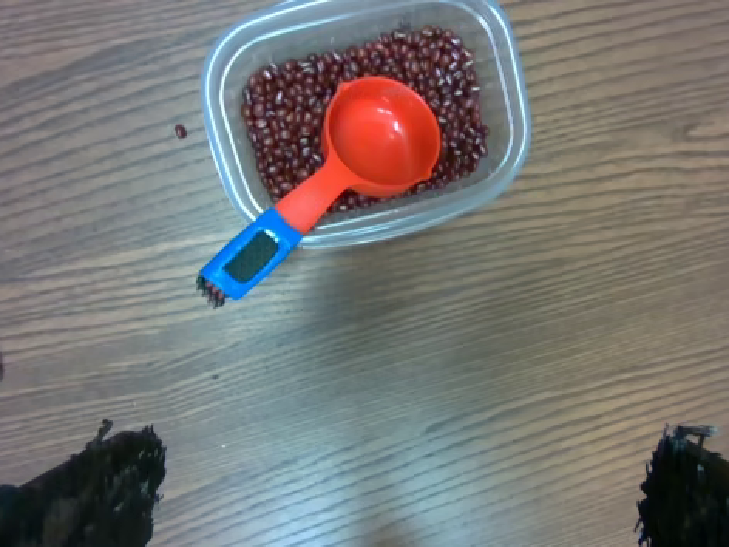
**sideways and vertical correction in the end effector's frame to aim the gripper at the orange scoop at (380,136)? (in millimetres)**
left: 17, up: 27

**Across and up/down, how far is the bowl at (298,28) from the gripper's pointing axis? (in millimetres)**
left: 56, up: 80

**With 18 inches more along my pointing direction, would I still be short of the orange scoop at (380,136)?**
No

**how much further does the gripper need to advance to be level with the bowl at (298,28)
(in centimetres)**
20.1

